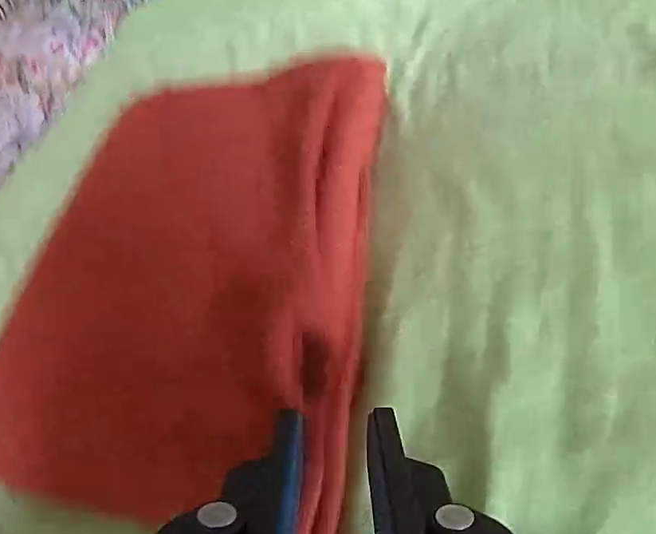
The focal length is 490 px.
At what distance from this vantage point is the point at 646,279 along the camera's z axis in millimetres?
135

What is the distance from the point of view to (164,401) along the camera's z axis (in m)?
0.19

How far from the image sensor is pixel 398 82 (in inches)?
12.50

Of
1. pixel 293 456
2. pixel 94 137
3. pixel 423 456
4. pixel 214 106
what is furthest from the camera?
pixel 94 137

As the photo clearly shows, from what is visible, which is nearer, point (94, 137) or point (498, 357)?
point (498, 357)

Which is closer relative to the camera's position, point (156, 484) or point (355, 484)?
point (355, 484)

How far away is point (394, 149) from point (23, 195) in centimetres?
52.3

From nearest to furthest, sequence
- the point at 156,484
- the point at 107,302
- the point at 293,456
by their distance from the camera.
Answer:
the point at 293,456 → the point at 156,484 → the point at 107,302

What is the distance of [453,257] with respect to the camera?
0.19 m

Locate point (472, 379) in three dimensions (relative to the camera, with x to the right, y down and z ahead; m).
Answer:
(0.046, 0.035, 0.149)

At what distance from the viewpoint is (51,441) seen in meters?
0.20

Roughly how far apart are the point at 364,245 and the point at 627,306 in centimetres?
11.3

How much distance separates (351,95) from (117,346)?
170 mm

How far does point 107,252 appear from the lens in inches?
10.31

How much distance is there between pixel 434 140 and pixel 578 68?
0.297ft

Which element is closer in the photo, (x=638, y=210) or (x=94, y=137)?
(x=638, y=210)

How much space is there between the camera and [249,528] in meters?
0.08

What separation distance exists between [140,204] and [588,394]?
0.820ft

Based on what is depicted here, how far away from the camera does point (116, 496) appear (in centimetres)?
17.6

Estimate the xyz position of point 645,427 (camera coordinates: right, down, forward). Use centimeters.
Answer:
(8.6, 4.2, 10.9)

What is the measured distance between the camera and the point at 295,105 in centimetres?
26.1

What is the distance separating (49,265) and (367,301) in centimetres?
21.6

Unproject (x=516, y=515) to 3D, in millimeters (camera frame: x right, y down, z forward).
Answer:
(51, 65, 113)
